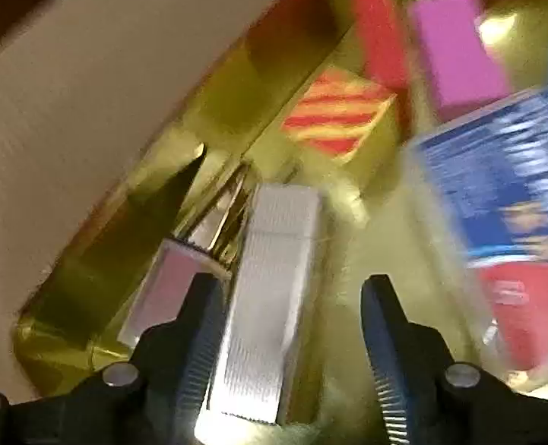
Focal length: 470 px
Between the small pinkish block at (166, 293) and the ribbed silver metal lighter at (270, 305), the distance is 0.038 metres.
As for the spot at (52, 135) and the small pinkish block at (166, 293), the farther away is the spot at (52, 135).
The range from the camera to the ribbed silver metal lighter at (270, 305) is 0.149 metres.
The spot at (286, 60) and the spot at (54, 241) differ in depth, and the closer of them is the spot at (286, 60).
